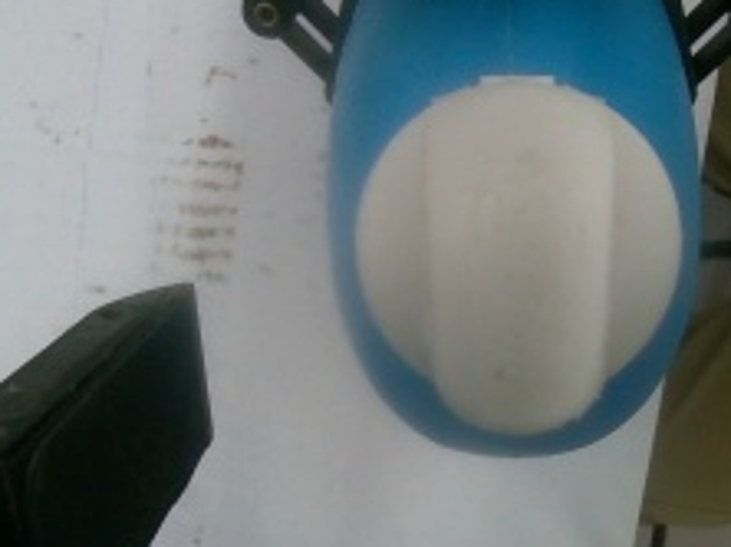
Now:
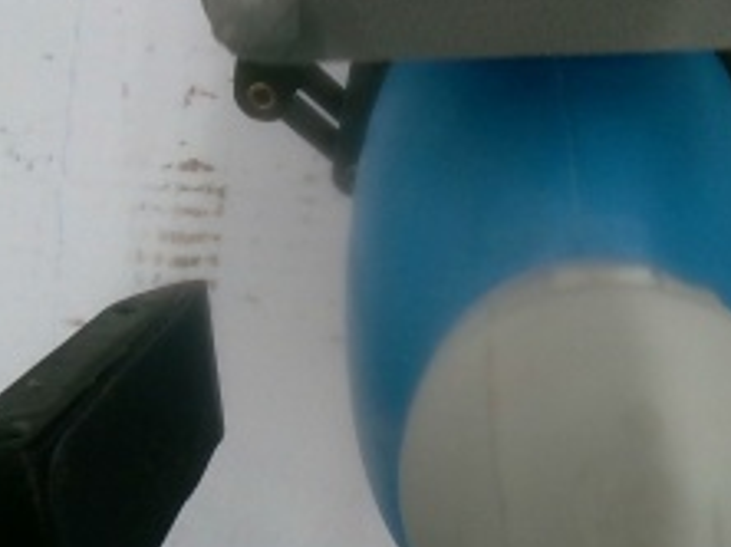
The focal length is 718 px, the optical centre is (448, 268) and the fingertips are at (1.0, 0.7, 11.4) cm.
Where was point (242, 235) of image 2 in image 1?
[257, 208]
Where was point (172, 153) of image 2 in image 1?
[193, 129]
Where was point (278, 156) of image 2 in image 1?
[292, 133]
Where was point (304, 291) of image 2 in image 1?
[315, 263]
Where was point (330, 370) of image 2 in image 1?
[338, 340]
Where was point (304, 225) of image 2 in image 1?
[316, 200]
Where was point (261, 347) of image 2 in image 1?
[273, 316]
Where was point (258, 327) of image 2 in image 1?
[271, 295]
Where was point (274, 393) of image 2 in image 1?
[284, 361]
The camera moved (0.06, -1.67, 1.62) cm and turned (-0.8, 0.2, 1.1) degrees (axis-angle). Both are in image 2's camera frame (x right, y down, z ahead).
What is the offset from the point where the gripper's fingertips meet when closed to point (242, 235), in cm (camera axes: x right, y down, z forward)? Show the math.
Match in image 1: (257, 208)
Lens distortion: small
Without the rotation = (257, 208) rotated by (0.8, -0.2, -1.1) degrees = (253, 202)
Disparity in y = 202 − 235 = -33 px
Pixels from centre = 202 − 268 = -66 px
Depth = (focal length × move down − pixels from centre × move ahead) ÷ disparity = (718 × (-1.67) − (-66) × 1.62) ÷ (-33) = (-1199.06 − (-106.92)) ÷ (-33) = -1092.14 ÷ (-33) = 33.1 cm
Right of the camera = (x − centre x) × depth ÷ focal length = (242 − 448) × 33.1 ÷ 718 = -9.5 cm
Down from the camera = (y − centre y) × depth ÷ focal length = (235 − 268) × 33.1 ÷ 718 = -1.5 cm
From the fingertips = (right, down, depth) − fingertips = (-9.5, -1.5, 33.1) − (1.0, 0.7, 11.4) = (-10.5, -2.2, 21.7) cm
Between the fingers? no
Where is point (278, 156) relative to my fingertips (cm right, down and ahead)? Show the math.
Match in image 1: (292, 133)
Lens distortion: small
Without the rotation = (292, 133) rotated by (0.8, -0.2, -1.1) degrees = (286, 126)
Disparity in y = 126 − 156 = -30 px
Pixels from centre = 126 − 268 = -142 px
Depth = (focal length × move down − pixels from centre × move ahead) ÷ disparity = (718 × (-1.67) − (-142) × 1.62) ÷ (-30) = (-1199.06 − (-230.04)) ÷ (-30) = -969.02 ÷ (-30) = 32.3 cm
Right of the camera = (x − centre x) × depth ÷ focal length = (278 − 448) × 32.3 ÷ 718 = -7.6 cm
Down from the camera = (y − centre y) × depth ÷ focal length = (156 − 268) × 32.3 ÷ 718 = -5.0 cm
From the fingertips = (right, down, depth) − fingertips = (-7.6, -5.0, 32.3) − (1.0, 0.7, 11.4) = (-8.6, -5.7, 20.9) cm
Between the fingers? no
